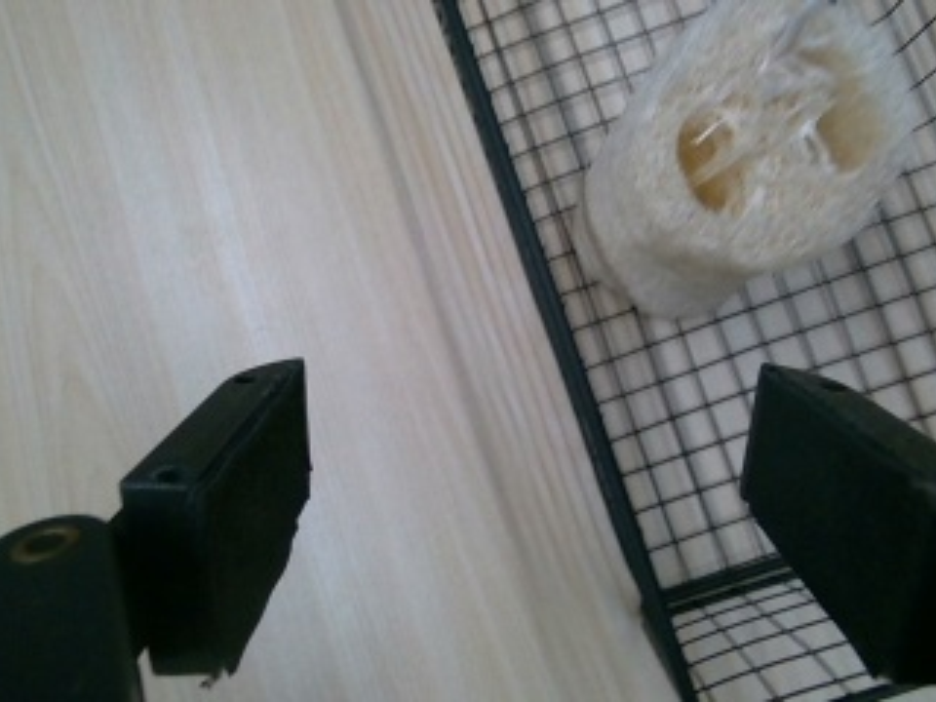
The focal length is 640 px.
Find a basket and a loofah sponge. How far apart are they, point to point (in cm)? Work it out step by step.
Basket: at (931, 314), depth ≈ 21.2 cm
Loofah sponge: at (756, 150), depth ≈ 14.2 cm
Offset across the image ≈ 9.7 cm
Depth offset = 21.2 - 14.2 = 7.0 cm
Total distance = sqrt(offset across the image^2 + depth offset^2) = sqrt(9.7^2 + 7.0^2) = 12.0 cm
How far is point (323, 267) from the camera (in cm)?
23.1
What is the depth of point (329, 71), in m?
0.237
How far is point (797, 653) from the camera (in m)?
0.208
